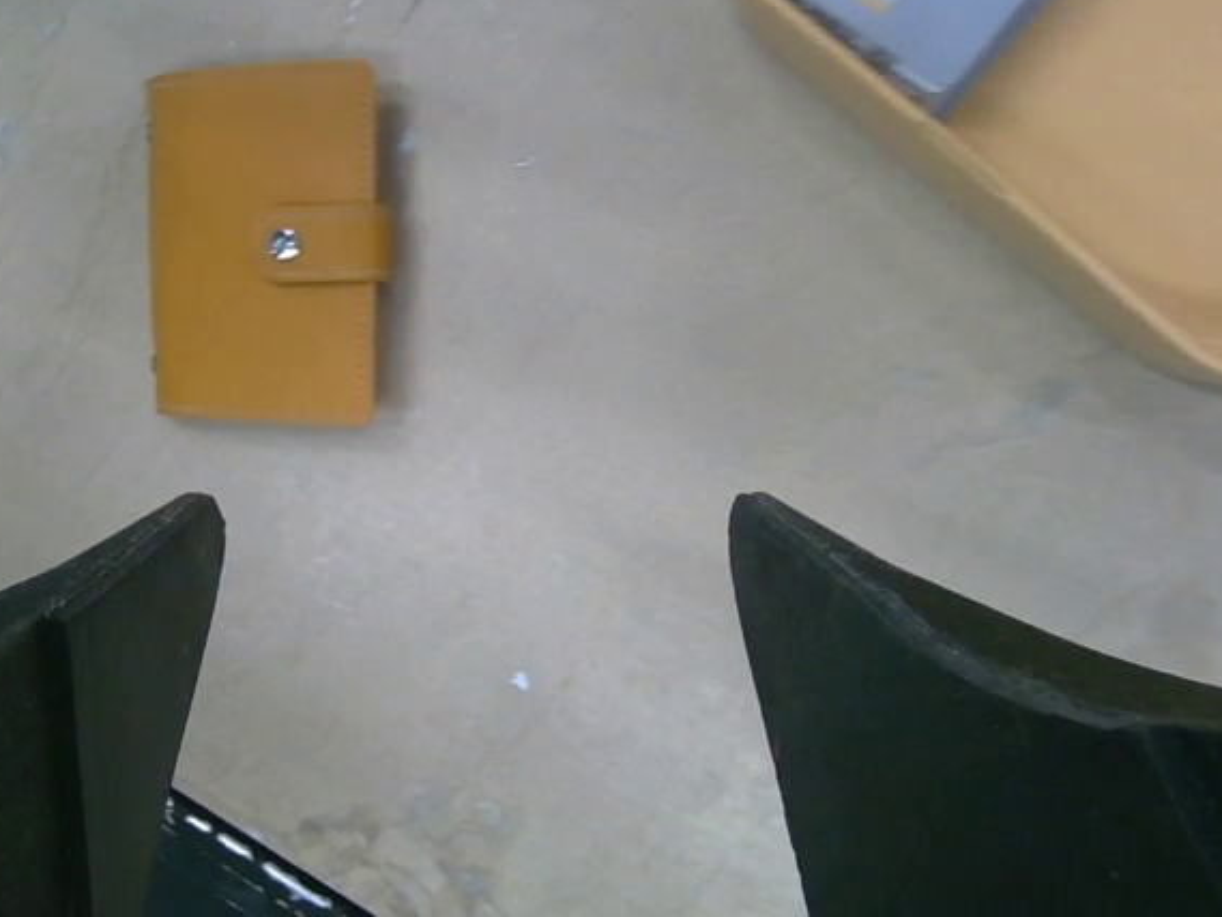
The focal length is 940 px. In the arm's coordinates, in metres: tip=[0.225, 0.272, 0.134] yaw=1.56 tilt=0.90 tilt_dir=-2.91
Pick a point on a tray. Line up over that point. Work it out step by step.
Tray: at (1152, 149)
Going straight down, the gripper lands at: (604, 458)
Gap right in the picture: about 0.133 m
Gap up in the picture: about 0.077 m
Picture right, in the arm's axes = (cos(yaw), sin(yaw)) = (cos(1.56), sin(1.56)) = (0.011, 1.000)
Picture up, in the arm's axes = (-sin(yaw), cos(yaw)) = (-1.000, 0.011)
Move = gap right * picture right + gap up * picture up = 0.133 * (0.011, 1.000) + 0.077 * (-1.000, 0.011) = (-0.076, 0.134) m
Target = tip + move = (0.225, 0.272) + (-0.076, 0.134) = (0.149, 0.406) m
Length of the move = sqrt((-0.076)^2 + 0.134^2) = 0.154 m
Lined up before the move (within 0.02 m)? 0.154 >= 0.02, so no
